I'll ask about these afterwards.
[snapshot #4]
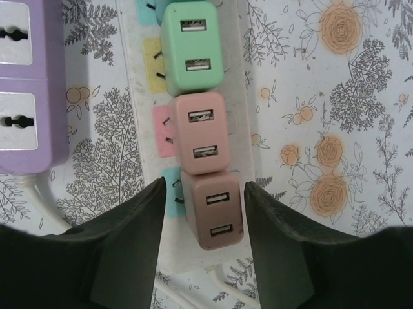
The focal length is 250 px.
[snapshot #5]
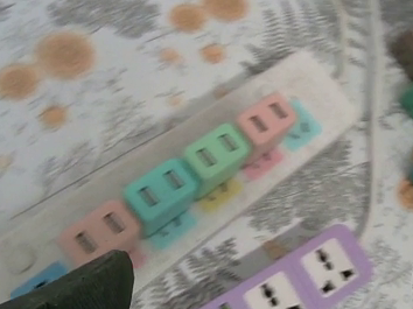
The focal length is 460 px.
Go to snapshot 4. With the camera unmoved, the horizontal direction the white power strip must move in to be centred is right.
